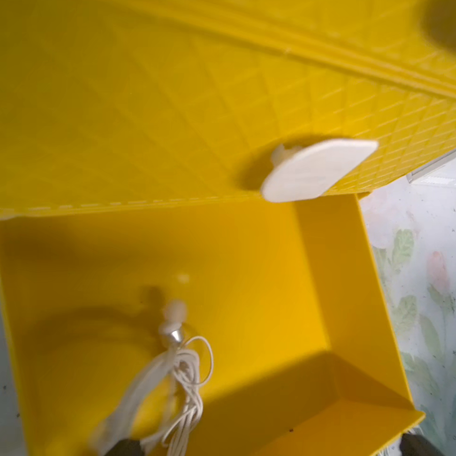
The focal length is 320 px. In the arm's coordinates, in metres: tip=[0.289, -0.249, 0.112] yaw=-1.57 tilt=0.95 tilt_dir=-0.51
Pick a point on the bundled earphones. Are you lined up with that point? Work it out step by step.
Bundled earphones: at (179, 379)
Where the gripper would land, going straight down: (169, 411)
Error right in the picture ≈ 0.001 m
Error up in the picture ≈ 0.015 m
Picture right, in the arm's axes = (cos(yaw), sin(yaw)) = (cos(-1.57), sin(-1.57)) = (0.001, -1.000)
Picture up, in the arm's axes = (-sin(yaw), cos(yaw)) = (1.000, 0.001)
Move = error right * picture right + error up * picture up = 0.001 * (0.001, -1.000) + 0.015 * (1.000, 0.001) = (0.015, -0.001) m
Target = tip + move = (0.289, -0.249) + (0.015, -0.001) = (0.304, -0.250) m
Distance to move = sqrt(0.015^2 + (-0.001)^2) = 0.015 m
Lined up (within 0.02 m)? 0.015 < 0.02, so yes
